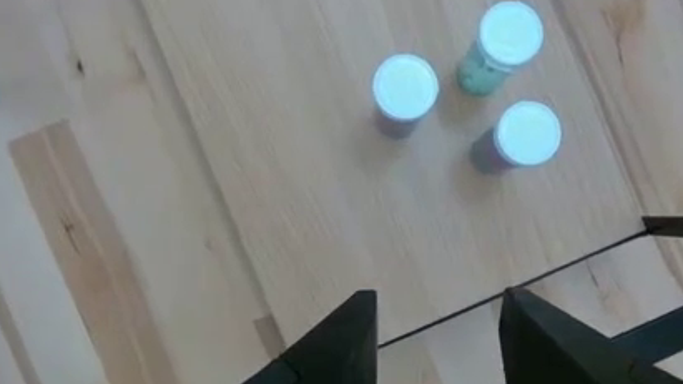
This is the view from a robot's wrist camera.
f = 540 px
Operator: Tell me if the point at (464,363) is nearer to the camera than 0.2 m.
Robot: No.
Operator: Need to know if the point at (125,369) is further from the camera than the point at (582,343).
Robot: Yes.
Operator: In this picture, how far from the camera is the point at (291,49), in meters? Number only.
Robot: 0.283
